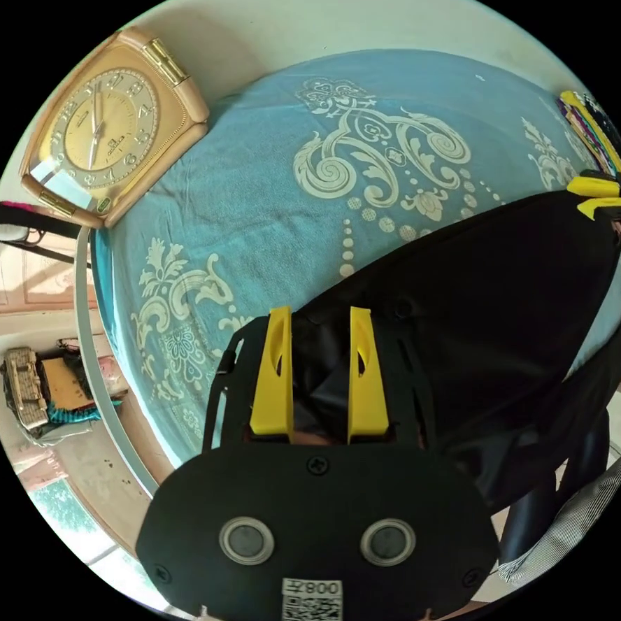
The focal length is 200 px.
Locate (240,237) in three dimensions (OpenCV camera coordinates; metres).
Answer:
(-0.138, -0.144, 0.361)

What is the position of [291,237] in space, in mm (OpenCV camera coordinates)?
(-35, -131, 339)

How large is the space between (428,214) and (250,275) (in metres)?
0.340

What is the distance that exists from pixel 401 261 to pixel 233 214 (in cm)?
33.4

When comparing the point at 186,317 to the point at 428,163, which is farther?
the point at 186,317

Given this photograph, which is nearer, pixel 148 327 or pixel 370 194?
pixel 370 194

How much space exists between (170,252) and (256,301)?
0.923ft

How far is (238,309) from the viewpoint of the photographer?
0.367 meters

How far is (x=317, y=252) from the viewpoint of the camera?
32.9cm

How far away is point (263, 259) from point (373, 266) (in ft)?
0.645

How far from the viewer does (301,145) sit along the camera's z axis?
326 millimetres

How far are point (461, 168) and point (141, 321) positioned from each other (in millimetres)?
847

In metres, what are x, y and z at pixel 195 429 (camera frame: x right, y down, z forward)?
(-0.308, 0.309, 0.409)

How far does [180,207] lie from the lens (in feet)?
1.292

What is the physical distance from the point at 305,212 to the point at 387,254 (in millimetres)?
161

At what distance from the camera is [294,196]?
13.18 inches

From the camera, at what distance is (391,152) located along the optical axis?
0.946 feet

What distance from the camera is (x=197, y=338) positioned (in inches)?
15.40

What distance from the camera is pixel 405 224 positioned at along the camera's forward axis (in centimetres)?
29.3

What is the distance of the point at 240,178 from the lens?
35.8 centimetres
